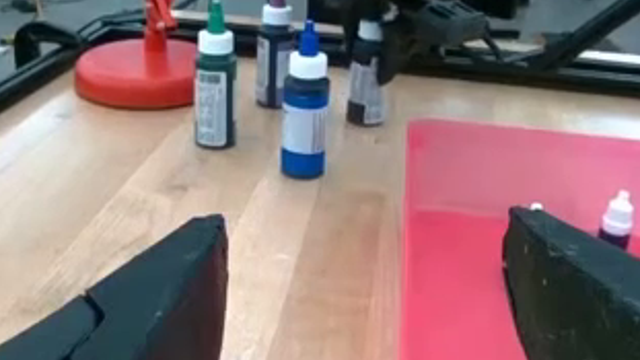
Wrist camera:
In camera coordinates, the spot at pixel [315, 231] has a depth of 46.1 centimetres.
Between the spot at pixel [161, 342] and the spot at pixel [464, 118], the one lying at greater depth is the spot at pixel [464, 118].
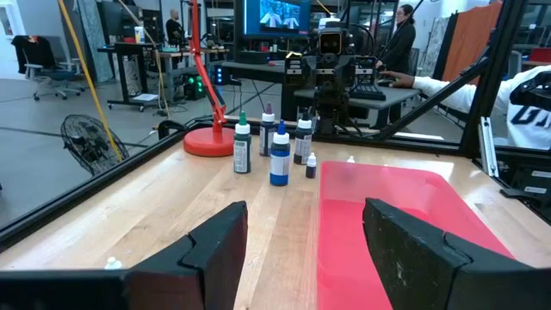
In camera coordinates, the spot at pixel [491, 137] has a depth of 63.7 centimetres.
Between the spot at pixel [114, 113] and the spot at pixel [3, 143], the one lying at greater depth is the spot at pixel [114, 113].
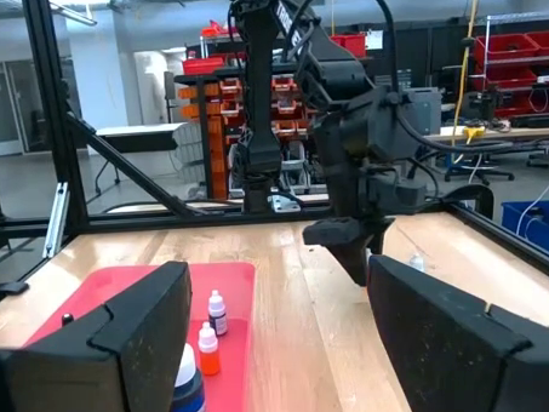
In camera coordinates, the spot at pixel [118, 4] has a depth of 429.6 centimetres.
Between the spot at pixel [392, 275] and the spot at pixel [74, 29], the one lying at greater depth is the spot at pixel [74, 29].
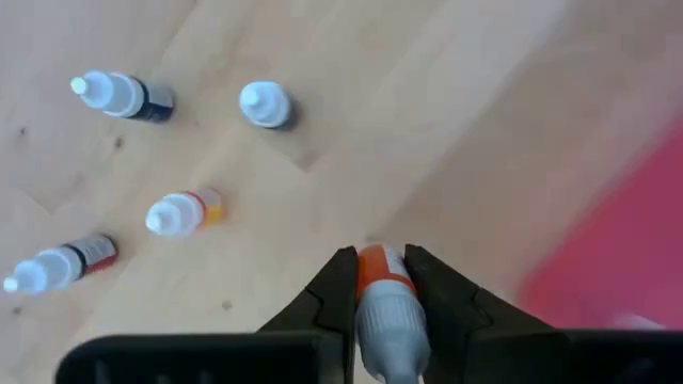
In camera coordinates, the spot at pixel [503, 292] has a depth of 17.8 centimetres.
